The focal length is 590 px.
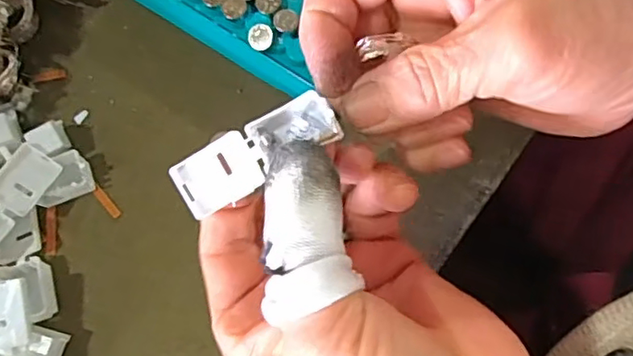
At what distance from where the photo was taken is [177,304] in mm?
257

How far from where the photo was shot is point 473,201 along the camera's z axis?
0.873 feet

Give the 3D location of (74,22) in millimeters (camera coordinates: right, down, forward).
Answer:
(-120, -77, 291)

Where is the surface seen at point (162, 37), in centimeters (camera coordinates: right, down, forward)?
(-7.6, -6.9, 28.8)

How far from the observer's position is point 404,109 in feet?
0.596

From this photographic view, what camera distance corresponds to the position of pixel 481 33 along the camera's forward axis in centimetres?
16.4

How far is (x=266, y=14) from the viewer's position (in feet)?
0.865

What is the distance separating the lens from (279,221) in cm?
16.5

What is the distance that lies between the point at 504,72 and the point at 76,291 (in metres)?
0.201

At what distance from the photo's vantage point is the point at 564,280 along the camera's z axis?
0.302 meters

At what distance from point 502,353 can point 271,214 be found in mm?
80

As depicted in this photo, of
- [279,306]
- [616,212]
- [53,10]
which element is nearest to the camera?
[279,306]

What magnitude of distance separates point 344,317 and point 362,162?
55 millimetres

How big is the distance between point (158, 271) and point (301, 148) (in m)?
0.121

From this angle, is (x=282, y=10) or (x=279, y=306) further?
(x=282, y=10)

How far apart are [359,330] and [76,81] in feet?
0.656

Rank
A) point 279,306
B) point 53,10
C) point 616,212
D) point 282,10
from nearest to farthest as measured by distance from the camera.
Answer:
point 279,306, point 282,10, point 53,10, point 616,212

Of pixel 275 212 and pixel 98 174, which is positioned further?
pixel 98 174

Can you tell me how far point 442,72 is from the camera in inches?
6.76

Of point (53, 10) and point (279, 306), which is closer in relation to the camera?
point (279, 306)

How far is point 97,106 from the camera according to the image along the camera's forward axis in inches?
11.00

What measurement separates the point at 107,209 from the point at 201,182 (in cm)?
9.6

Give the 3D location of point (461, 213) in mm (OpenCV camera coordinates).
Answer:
(66, 16, 265)
